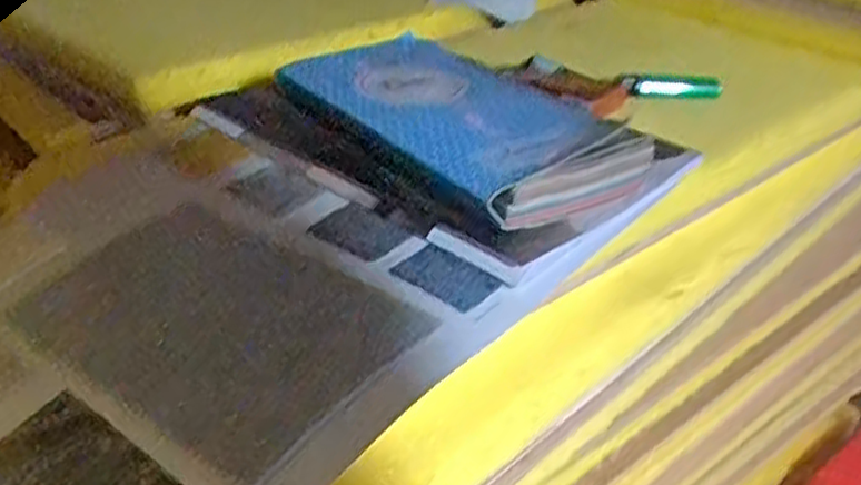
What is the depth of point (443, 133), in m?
0.515
